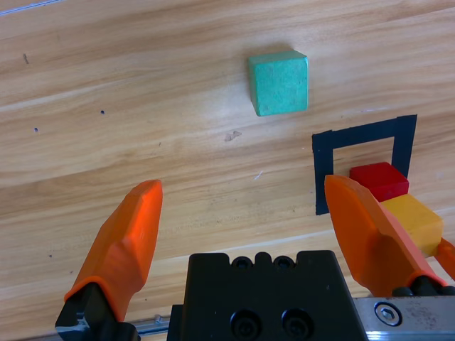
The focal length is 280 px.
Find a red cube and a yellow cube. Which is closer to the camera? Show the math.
Red cube: pixel (381, 177), depth ≈ 27.1 cm
Yellow cube: pixel (424, 225), depth ≈ 22.0 cm
Depths: 22.0 < 27.1
Closer: yellow cube
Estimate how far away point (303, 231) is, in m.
0.34
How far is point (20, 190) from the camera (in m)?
0.29
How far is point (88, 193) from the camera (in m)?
0.30
